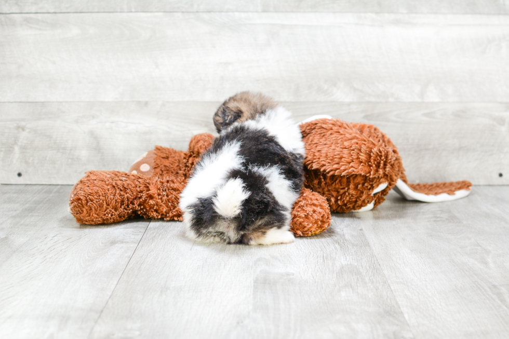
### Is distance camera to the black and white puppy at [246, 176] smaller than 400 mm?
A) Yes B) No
B

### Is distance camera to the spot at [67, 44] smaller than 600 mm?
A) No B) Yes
A

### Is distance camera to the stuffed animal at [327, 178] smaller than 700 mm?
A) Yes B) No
B

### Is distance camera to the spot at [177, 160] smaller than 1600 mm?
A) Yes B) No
A

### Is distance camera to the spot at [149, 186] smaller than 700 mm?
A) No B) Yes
A

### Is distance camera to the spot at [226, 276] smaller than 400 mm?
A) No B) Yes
A

